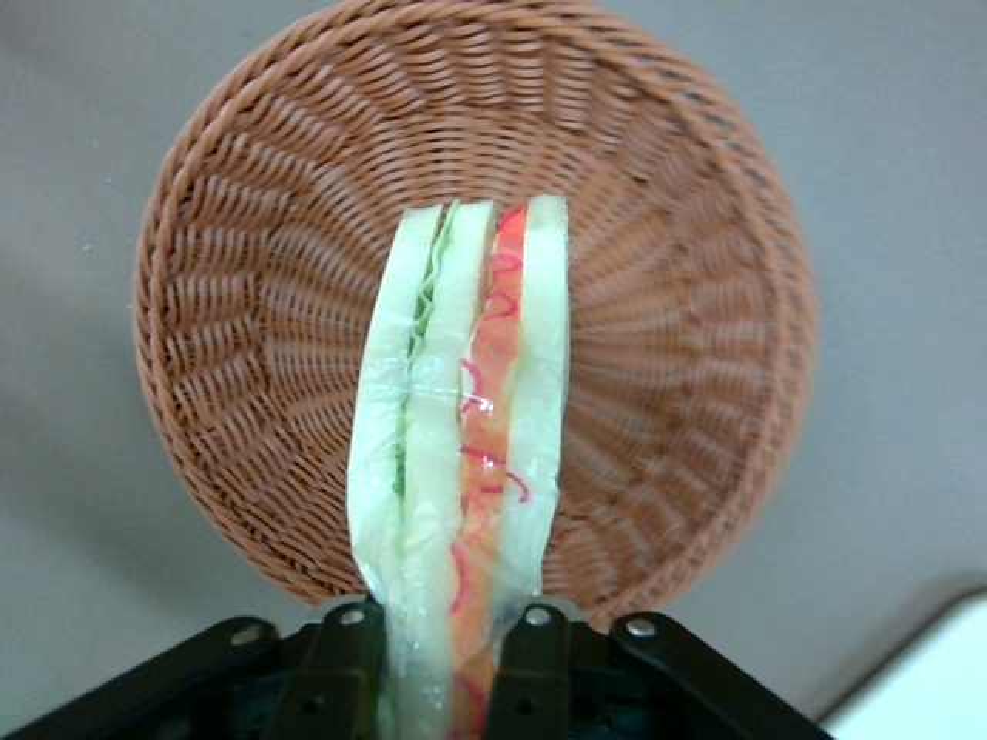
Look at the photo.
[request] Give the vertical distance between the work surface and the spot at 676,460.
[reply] Approx. 26 mm
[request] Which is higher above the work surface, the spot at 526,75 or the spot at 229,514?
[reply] The spot at 229,514
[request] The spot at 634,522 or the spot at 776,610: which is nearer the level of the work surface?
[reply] The spot at 776,610
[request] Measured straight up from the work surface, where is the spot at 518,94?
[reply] Approx. 21 mm
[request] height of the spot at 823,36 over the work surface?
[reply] Approx. 0 mm
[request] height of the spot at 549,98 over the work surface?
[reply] Approx. 26 mm
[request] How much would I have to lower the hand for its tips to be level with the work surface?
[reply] Approx. 159 mm
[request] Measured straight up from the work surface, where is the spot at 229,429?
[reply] Approx. 35 mm
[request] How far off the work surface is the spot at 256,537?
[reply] Approx. 51 mm
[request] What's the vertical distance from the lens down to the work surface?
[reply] Approx. 302 mm
